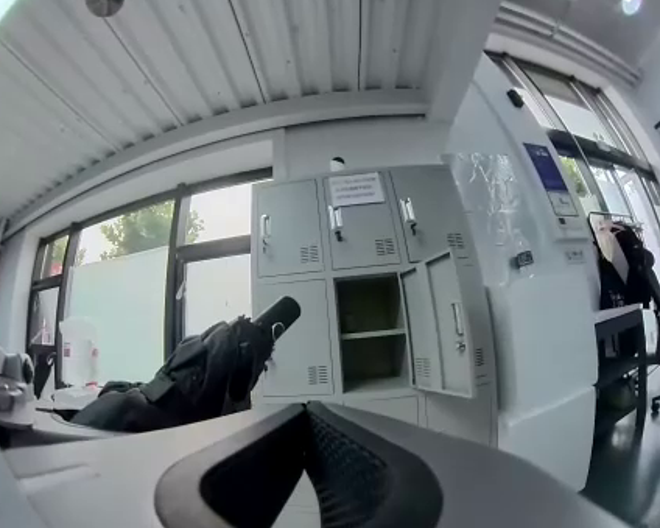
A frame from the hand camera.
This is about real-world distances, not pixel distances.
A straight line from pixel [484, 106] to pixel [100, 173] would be 3.57 m long.
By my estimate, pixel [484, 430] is 0.65 m from the camera.
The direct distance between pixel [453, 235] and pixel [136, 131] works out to 2.54 m.
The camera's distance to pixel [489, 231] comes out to 0.92 m.
